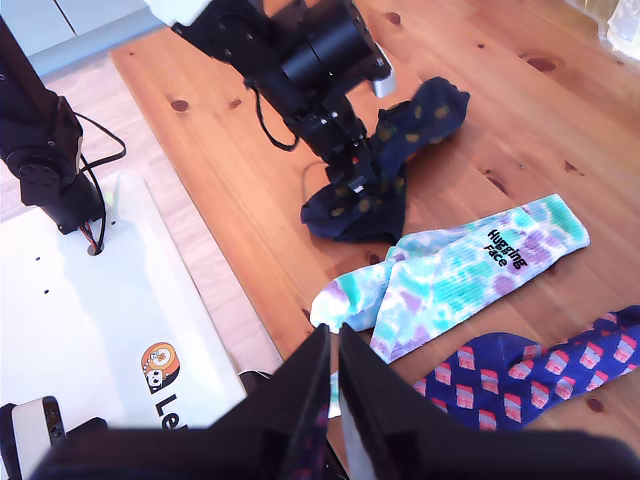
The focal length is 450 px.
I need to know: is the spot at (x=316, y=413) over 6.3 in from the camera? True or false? false
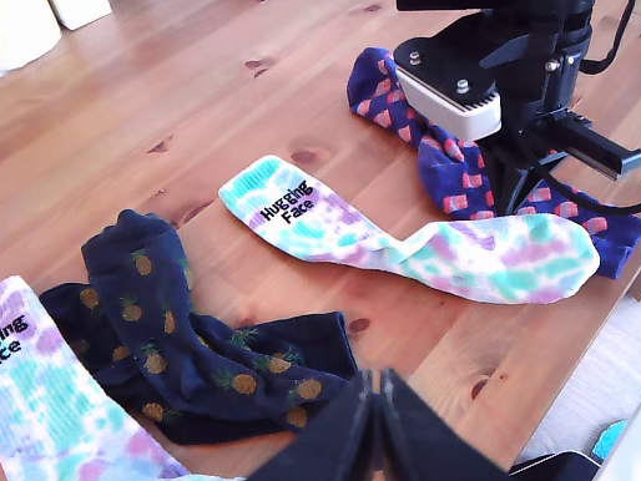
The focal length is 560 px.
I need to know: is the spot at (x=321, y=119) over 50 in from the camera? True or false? false
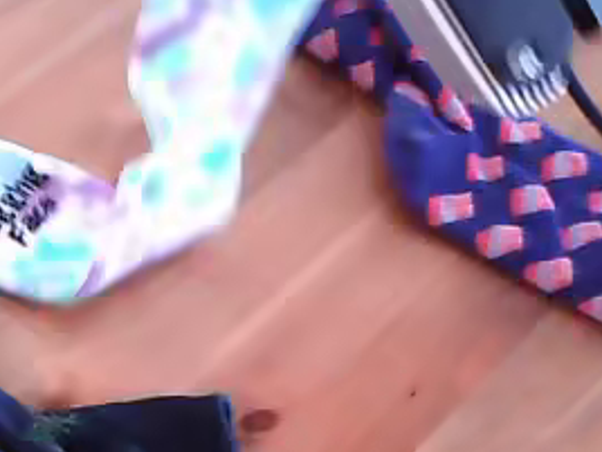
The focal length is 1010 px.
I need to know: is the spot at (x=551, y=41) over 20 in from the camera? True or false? false
